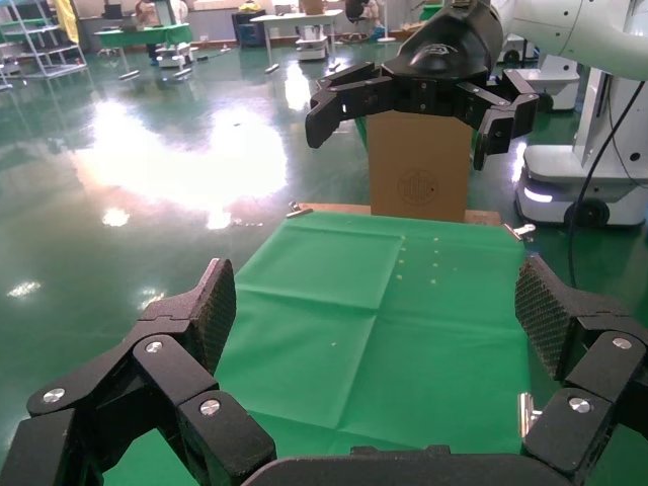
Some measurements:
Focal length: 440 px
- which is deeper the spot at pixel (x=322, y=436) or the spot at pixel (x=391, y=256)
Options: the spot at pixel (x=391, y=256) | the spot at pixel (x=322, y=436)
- the spot at pixel (x=391, y=256)
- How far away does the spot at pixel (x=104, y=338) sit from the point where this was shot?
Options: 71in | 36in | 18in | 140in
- 71in
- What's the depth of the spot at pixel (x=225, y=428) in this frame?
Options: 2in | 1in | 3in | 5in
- 3in
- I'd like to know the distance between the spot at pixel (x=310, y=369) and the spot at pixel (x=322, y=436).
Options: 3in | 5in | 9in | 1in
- 5in
